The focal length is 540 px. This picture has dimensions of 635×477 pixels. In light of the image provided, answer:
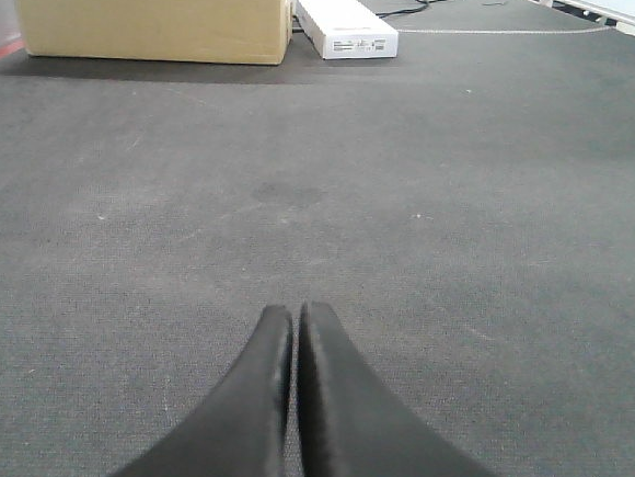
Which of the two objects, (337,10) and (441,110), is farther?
(337,10)

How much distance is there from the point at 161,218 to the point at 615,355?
0.356 m

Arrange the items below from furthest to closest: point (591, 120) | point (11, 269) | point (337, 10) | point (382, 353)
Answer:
1. point (337, 10)
2. point (591, 120)
3. point (11, 269)
4. point (382, 353)

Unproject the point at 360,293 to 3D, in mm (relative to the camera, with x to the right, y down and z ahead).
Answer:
(31, 39, 392)

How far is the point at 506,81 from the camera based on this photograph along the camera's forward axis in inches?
35.08

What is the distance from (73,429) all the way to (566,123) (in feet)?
2.212

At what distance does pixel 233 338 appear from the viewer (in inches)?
13.77

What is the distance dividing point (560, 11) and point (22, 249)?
5.074ft

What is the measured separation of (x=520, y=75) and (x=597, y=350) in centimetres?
69.4

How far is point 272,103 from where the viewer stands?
766 mm

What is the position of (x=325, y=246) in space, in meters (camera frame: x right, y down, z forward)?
(0.007, 0.006, 0.445)

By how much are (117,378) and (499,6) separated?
1616mm

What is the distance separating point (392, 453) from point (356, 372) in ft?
0.077

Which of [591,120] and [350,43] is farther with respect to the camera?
[350,43]

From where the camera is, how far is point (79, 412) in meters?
0.297

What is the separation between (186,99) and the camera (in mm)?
771

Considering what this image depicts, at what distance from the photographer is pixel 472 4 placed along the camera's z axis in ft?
5.252

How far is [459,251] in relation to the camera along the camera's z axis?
444mm

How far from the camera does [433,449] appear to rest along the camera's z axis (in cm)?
7.0

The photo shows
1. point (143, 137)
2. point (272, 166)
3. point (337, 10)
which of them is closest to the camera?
point (272, 166)

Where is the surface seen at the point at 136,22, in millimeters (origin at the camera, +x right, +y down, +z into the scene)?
(-310, -370, 905)

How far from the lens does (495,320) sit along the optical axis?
37.3cm

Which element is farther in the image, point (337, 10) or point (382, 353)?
point (337, 10)
